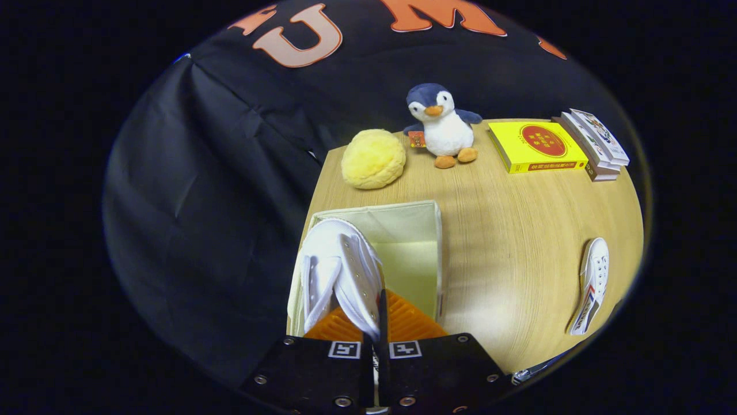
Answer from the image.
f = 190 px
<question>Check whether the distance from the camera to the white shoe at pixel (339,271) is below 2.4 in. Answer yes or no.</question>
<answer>no</answer>
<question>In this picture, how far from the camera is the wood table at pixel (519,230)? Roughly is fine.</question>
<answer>11 in</answer>
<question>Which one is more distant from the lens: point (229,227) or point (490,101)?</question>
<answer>point (229,227)</answer>
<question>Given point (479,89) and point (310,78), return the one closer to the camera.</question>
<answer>point (479,89)</answer>
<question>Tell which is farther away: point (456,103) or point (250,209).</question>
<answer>point (250,209)</answer>
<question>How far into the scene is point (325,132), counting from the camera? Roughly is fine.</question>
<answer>32 in</answer>
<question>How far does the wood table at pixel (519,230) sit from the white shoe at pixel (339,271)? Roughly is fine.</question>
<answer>13 in</answer>
